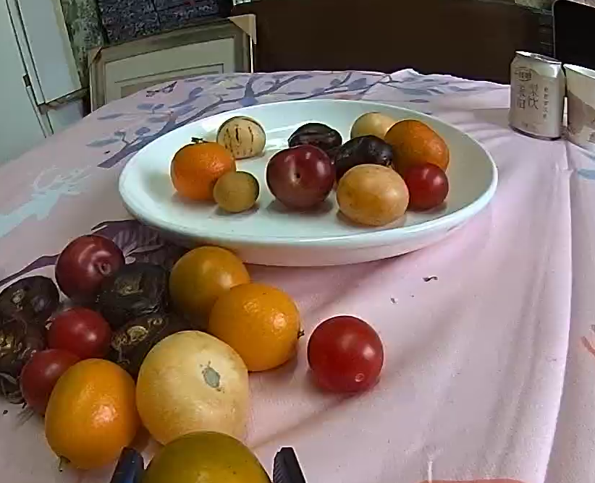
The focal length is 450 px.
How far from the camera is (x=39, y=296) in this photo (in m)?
0.213

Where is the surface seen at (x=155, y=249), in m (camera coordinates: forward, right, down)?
(0.273, -0.089, 0.003)

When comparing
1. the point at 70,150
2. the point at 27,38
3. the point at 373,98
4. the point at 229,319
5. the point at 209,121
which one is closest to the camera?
the point at 229,319

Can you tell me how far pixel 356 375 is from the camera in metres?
0.157

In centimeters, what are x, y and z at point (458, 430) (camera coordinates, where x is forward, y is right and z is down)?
(14.3, 6.1, 6.4)

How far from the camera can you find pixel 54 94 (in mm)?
1414

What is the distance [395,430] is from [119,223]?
249 millimetres

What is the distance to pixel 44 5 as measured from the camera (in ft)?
4.193

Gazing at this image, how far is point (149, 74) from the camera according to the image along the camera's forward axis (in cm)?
140.1

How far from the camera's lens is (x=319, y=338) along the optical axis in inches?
6.53

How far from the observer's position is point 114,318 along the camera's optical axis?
0.195 metres

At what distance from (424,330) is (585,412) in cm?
8.2

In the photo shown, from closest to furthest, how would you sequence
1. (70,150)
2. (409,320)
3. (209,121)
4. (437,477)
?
(437,477), (409,320), (209,121), (70,150)

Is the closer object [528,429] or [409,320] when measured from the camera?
[528,429]

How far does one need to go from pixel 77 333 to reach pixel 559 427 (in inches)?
8.13

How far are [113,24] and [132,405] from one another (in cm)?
177.5

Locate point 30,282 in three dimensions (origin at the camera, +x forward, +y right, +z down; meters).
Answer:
(0.223, -0.152, 0.018)

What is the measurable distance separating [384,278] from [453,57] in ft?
3.701

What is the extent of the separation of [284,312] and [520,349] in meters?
0.107

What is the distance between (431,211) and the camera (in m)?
0.275

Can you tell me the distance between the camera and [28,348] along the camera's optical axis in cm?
17.2

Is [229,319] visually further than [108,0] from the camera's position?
No

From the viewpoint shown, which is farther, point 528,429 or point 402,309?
point 402,309
